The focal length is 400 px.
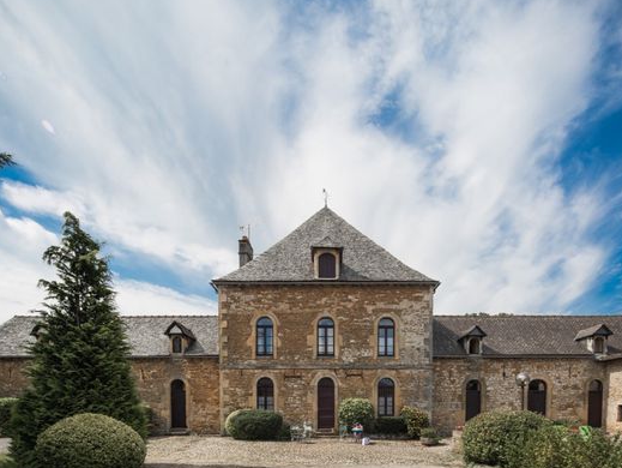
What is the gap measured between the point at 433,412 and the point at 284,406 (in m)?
7.83

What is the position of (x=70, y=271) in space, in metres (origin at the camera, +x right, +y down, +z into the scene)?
(-7.58, 1.23, 12.96)

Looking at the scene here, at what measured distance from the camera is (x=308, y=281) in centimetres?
2050

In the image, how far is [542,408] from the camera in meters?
21.2

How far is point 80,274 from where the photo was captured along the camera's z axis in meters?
13.1

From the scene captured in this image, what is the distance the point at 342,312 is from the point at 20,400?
13.2 m

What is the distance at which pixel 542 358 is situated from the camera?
70.4 ft

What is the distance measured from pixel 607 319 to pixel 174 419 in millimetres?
26242

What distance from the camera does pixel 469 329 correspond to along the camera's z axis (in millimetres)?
22551

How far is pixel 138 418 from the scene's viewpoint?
12.8 meters

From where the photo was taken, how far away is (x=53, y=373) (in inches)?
482

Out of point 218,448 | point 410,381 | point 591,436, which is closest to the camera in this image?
point 591,436

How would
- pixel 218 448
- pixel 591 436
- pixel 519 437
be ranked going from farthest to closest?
1. pixel 218 448
2. pixel 519 437
3. pixel 591 436

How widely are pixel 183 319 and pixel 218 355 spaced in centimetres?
427

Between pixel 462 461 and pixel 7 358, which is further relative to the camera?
pixel 7 358

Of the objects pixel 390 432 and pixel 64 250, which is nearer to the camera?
pixel 64 250

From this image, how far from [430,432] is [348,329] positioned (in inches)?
234

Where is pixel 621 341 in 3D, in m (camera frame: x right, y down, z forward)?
(17.97, 6.26, 22.62)

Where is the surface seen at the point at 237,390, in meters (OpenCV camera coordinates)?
(-3.63, 7.87, 20.11)

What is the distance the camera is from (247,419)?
60.3 ft

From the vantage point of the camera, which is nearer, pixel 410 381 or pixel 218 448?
pixel 218 448

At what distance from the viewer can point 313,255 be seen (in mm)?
20858

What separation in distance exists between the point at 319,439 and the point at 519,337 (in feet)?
42.4
